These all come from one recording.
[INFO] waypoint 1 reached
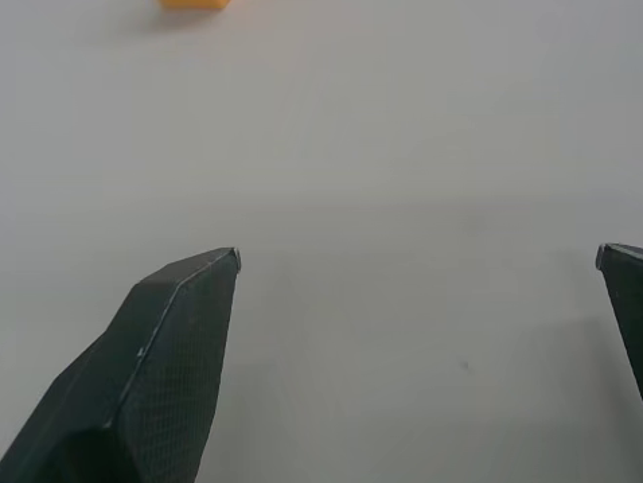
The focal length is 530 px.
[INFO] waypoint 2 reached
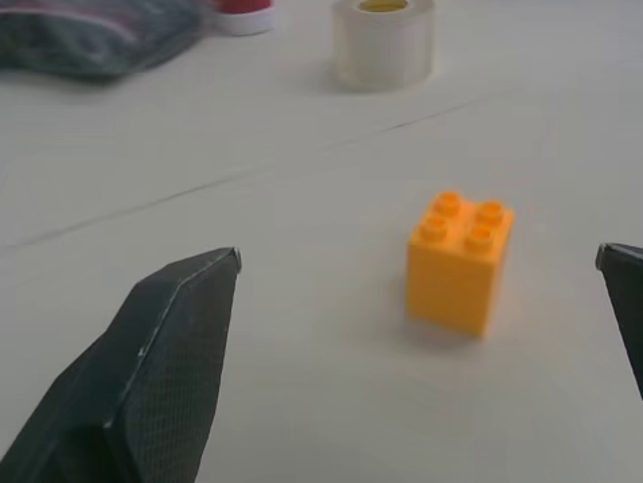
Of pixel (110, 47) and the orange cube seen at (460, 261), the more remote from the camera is pixel (110, 47).
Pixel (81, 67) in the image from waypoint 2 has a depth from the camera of 41.3 centimetres.
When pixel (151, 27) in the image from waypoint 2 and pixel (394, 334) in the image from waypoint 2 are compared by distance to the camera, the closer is pixel (394, 334) in the image from waypoint 2.
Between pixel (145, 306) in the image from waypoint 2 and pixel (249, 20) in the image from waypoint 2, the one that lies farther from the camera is pixel (249, 20) in the image from waypoint 2.
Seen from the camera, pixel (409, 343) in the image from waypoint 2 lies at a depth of 18.8 centimetres.
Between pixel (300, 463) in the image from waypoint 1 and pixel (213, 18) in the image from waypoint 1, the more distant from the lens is pixel (213, 18) in the image from waypoint 1.
